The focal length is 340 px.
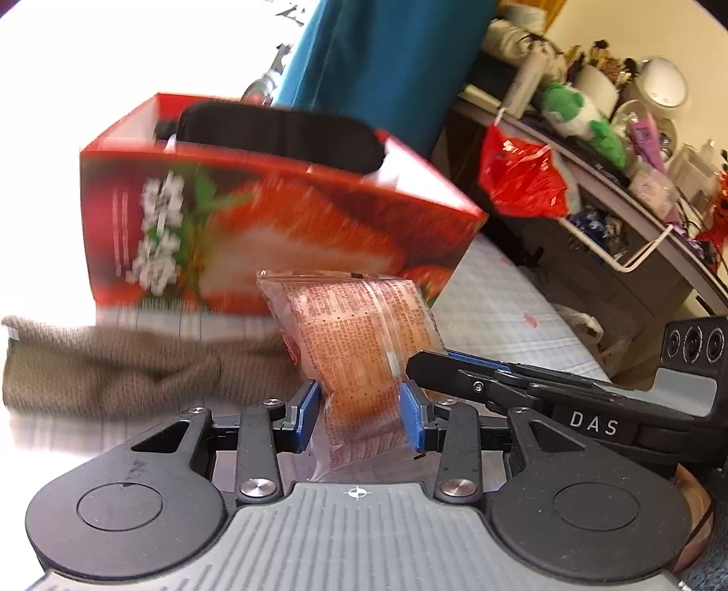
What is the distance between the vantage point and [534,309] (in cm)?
47.3

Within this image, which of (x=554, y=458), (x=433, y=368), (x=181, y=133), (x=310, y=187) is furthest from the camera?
(x=181, y=133)

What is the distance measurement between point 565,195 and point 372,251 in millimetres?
388

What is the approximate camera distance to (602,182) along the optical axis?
0.429 m

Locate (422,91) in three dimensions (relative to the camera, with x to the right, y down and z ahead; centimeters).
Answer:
(10.5, -35.7, 47.5)

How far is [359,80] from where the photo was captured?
1.512ft

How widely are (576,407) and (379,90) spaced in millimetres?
537

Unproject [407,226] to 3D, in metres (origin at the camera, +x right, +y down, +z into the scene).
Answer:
(0.038, -0.063, 0.258)

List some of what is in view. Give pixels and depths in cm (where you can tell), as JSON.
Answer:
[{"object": "cluttered dresser", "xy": [614, 150], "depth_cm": 48.5}, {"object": "teal curtain", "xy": [377, 59], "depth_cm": 43.8}, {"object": "cream wall", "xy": [627, 27]}, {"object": "red plastic bag", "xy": [523, 177], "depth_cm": 45.0}]

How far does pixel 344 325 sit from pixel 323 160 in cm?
22.5

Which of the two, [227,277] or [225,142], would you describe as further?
[225,142]

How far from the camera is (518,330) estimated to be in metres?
0.405

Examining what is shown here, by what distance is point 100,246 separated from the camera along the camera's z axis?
18.5 centimetres

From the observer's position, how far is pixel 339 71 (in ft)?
1.445

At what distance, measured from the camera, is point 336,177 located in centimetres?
21.1

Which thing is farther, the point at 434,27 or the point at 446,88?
the point at 446,88

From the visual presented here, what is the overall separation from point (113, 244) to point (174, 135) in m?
0.149

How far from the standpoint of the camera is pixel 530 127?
0.474 m
